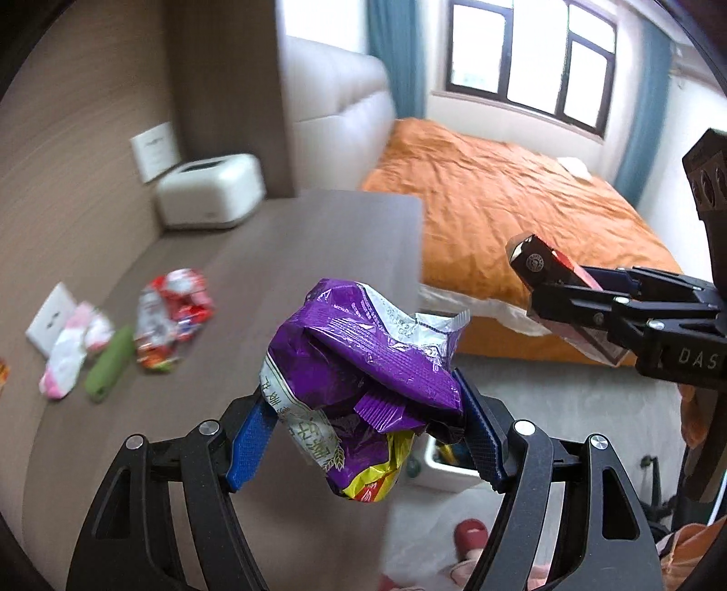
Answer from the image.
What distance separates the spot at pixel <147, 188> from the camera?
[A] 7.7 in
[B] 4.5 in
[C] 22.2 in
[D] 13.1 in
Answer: [D]
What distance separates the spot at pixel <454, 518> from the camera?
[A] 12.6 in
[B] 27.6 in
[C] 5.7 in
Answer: [B]
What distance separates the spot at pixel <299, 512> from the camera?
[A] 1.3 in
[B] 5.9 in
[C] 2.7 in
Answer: [B]
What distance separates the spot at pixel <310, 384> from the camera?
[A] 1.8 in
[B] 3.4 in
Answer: [B]
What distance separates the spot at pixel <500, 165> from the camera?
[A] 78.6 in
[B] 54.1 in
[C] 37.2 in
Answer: [B]
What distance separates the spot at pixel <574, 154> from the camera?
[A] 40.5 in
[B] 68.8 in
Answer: [B]
